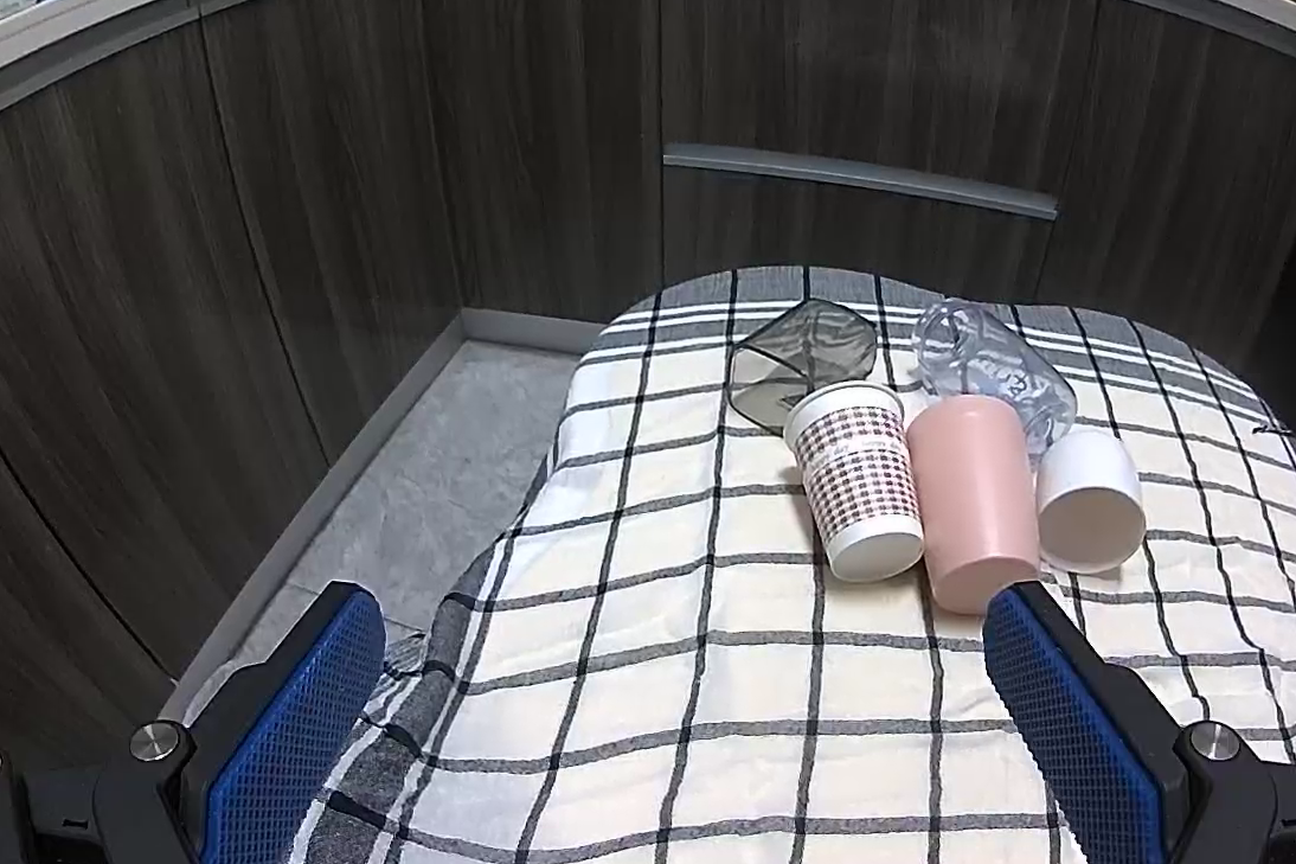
Which way sideways should the pink cup located at (964,446) move so that it sits halfway across the photo horizontally?
Answer: left
Hey, in this wrist-cam shot, is the checked cloth located at (707,799) down or up from the paper cup located at (846,429)?
Answer: down
is the paper cup located at (846,429) more than 0.08m across
Answer: no
Considering only the vertical axis of the image, is the pink cup located at (964,446) down or up from the checked cloth located at (707,799)?
Answer: up
